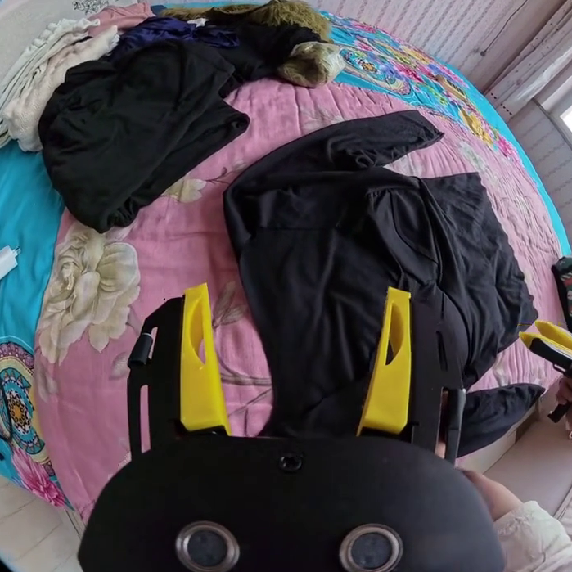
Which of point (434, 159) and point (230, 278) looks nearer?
point (230, 278)

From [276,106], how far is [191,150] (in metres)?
0.209

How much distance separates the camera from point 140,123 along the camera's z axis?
25.3 cm

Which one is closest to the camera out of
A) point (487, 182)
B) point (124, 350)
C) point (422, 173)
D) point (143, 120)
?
point (124, 350)

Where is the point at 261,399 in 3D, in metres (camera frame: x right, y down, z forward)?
(-0.027, 0.120, 0.227)

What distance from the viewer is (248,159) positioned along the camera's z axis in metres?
0.315

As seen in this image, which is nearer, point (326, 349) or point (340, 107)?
point (326, 349)

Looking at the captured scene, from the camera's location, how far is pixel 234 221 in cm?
26.0

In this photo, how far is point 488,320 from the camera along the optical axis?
1.068 ft

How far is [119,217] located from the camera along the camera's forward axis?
0.779 ft

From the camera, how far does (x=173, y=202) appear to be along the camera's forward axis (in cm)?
28.0

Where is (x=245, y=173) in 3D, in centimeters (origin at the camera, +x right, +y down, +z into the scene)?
(-5.4, -14.8, 28.0)

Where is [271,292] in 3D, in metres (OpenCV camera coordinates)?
(-0.017, 0.007, 0.262)

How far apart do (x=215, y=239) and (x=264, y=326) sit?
124 mm

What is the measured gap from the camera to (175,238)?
0.268 meters

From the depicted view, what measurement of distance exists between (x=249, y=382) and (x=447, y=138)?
2.548ft

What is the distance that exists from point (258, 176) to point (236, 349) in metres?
0.223

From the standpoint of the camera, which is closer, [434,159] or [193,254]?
[193,254]

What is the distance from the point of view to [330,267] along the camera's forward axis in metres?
0.288

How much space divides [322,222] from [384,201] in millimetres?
106

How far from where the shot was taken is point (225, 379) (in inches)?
8.77

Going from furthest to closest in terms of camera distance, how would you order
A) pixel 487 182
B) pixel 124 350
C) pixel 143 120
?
1. pixel 487 182
2. pixel 143 120
3. pixel 124 350

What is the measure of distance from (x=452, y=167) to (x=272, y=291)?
558mm
